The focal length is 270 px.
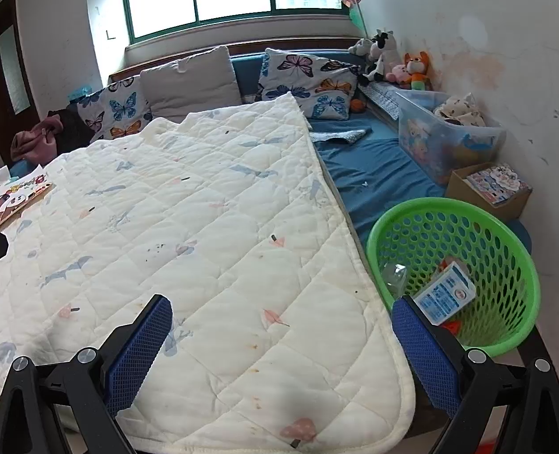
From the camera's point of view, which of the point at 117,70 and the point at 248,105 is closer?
the point at 248,105

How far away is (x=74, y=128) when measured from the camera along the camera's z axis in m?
1.41

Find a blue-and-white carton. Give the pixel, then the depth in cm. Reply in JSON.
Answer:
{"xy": [447, 291], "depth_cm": 35.6}

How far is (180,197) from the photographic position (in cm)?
38.8

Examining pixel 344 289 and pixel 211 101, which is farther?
pixel 211 101

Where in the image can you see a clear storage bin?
(447, 134)

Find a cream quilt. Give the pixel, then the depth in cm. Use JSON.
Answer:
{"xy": [190, 222], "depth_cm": 34.3}

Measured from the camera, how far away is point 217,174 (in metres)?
0.43

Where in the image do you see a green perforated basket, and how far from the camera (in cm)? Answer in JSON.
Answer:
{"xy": [456, 218], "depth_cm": 38.7}

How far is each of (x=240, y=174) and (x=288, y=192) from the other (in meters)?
0.09

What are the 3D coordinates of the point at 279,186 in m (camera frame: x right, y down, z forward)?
(0.000, -0.058, 0.387)

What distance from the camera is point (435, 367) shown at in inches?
2.71

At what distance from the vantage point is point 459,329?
42.2 centimetres

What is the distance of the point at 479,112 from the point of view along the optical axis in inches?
28.87

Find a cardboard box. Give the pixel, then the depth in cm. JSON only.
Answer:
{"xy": [492, 187], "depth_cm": 70.0}

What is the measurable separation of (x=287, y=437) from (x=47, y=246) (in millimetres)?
444

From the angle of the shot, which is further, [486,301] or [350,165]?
[350,165]

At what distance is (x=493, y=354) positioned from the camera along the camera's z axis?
195 mm

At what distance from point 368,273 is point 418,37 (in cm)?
149.6

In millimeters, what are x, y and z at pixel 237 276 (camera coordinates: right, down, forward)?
(-43, 51, 274)

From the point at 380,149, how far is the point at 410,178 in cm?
24.4

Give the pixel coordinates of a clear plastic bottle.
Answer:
[394,278]

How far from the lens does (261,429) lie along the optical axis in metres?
0.16
